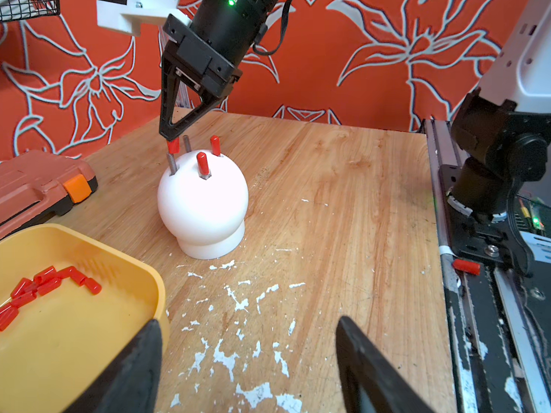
The lateral correction needed for the yellow tray at pixel (36,365) is to the left.
The forward distance from the fingertips along the tool axis to the yellow tray at pixel (36,365) is 3.4 inches.
